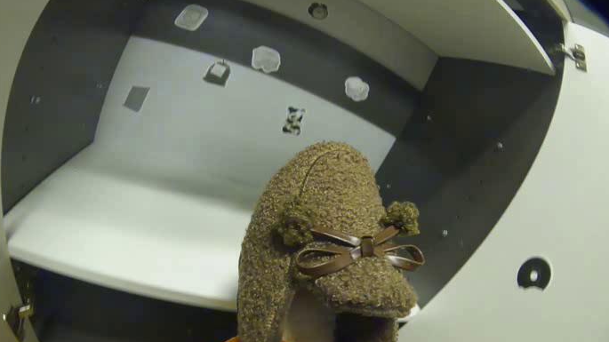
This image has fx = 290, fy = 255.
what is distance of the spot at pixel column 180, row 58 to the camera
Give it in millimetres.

~226mm.

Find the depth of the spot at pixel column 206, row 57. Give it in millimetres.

~233mm.

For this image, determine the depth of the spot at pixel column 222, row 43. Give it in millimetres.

~231mm.

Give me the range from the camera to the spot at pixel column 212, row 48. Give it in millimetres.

~231mm.

